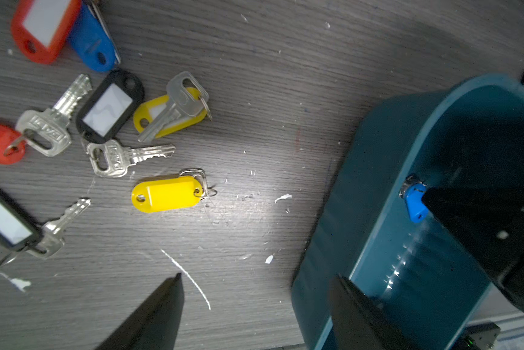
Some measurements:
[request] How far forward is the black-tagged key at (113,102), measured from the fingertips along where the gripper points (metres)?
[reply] 0.068 metres ahead.
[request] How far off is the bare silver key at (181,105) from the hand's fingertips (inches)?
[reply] About 4.4 inches.
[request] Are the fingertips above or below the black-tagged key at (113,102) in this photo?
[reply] In the photo, the fingertips are below the black-tagged key at (113,102).
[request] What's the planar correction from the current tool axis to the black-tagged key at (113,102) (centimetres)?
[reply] Move the gripper 8.5 centimetres to the left and 6.9 centimetres up.
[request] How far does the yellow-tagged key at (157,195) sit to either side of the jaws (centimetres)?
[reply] I'd say 6.8 centimetres to the left.
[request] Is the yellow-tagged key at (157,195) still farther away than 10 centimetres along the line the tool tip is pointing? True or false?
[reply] False.
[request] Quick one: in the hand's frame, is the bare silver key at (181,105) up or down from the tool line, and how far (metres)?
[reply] The TCP, moving up or down in the tool frame to center on the bare silver key at (181,105), needs to go 0.067 metres up.
